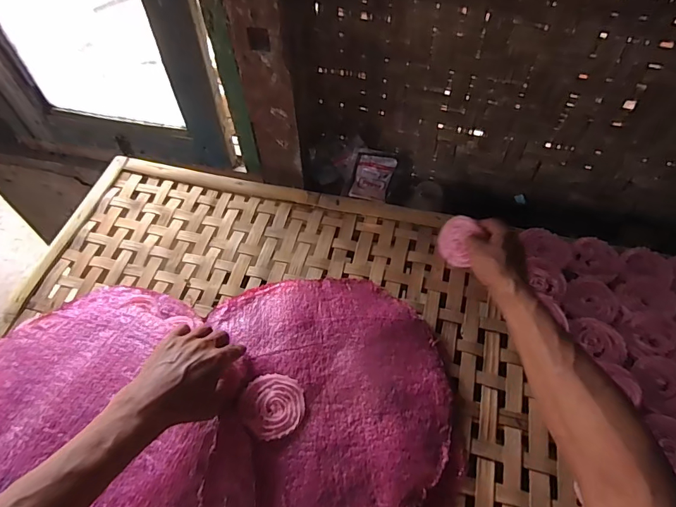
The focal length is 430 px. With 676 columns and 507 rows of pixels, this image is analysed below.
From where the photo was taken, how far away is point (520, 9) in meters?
0.57

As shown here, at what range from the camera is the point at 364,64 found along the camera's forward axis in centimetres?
70.7

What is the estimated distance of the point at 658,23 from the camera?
537mm

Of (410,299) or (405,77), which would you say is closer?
(410,299)

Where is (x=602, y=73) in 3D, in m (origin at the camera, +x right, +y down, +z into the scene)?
(0.373, -0.255, 0.604)

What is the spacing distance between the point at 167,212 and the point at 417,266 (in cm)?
41.5

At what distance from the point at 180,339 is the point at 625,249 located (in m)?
0.62

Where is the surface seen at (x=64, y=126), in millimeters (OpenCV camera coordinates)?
(-545, -254, 853)

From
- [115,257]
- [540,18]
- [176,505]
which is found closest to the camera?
[176,505]

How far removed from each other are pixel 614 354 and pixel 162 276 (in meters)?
0.63

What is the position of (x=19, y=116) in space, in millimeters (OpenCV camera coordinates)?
(-637, -275, 855)

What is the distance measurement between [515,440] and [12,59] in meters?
0.99

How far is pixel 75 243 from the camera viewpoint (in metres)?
0.66

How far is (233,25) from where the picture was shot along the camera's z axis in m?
0.61

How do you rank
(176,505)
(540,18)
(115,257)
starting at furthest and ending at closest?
(115,257) → (540,18) → (176,505)

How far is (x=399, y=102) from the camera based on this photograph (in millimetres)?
743

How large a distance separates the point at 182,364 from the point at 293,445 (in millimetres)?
159

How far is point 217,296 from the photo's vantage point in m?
0.62

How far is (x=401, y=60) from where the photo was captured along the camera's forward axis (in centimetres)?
68.1

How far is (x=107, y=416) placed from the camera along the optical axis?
38.6 cm

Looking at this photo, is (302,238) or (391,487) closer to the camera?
(391,487)

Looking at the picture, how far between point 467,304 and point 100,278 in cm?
53.7

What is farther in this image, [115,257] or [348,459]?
[115,257]
